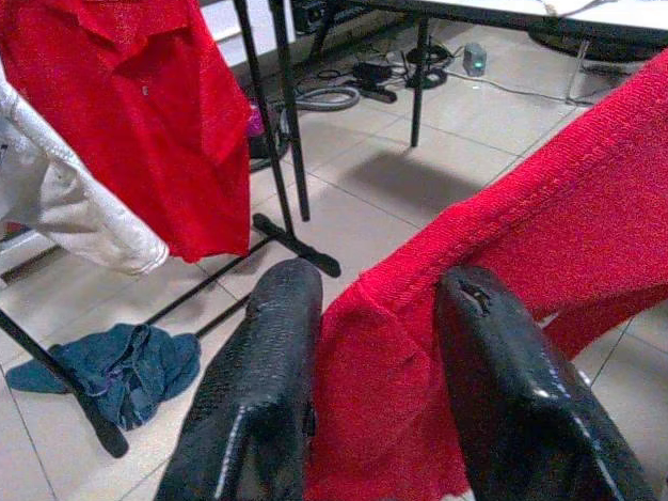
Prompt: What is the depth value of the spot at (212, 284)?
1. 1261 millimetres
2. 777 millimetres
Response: 1.

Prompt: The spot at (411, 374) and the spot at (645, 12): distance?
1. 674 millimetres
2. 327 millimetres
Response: 1.

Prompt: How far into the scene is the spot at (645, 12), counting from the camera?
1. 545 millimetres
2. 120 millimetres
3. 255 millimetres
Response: 1.

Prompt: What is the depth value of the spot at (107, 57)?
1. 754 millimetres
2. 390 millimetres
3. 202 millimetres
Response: 1.

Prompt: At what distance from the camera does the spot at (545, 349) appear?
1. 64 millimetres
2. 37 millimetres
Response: 1.

